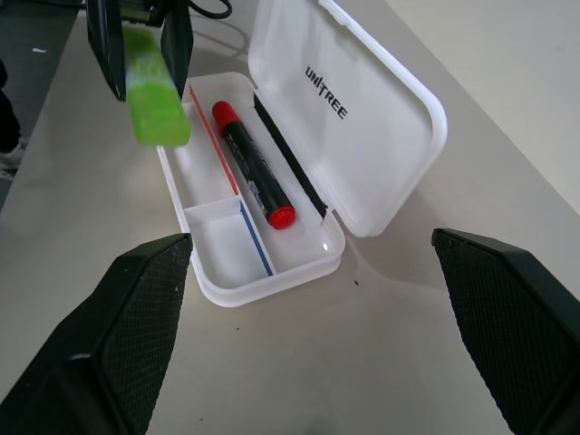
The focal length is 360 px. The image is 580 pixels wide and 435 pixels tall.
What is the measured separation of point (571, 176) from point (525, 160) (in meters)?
0.037

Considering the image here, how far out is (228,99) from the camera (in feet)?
1.068

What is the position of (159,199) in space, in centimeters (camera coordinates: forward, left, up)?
(25.3, 8.8, 1.3)

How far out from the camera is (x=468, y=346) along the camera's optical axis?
83 mm

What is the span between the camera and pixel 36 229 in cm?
23.1

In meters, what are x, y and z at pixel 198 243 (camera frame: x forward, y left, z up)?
(0.229, 0.055, -0.016)

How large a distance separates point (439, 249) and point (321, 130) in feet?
0.513

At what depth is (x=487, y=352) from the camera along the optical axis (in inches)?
2.98

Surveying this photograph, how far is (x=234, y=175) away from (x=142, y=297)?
20.3cm

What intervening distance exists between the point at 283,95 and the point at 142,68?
0.114 meters

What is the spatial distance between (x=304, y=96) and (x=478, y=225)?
0.156 m

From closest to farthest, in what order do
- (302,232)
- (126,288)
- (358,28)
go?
(126,288), (358,28), (302,232)

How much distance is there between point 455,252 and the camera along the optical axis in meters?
0.091

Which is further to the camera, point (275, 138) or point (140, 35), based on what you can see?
point (275, 138)

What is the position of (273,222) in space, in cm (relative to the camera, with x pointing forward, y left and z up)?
(23.1, 0.7, -0.3)

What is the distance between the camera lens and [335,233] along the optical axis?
232 mm

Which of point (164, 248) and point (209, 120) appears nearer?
point (164, 248)

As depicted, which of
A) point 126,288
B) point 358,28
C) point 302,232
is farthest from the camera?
point 302,232

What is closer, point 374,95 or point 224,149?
point 374,95

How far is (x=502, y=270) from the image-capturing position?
7.2cm

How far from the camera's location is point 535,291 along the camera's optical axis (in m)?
0.064

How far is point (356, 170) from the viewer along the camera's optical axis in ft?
0.699

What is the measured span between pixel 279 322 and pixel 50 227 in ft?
0.535
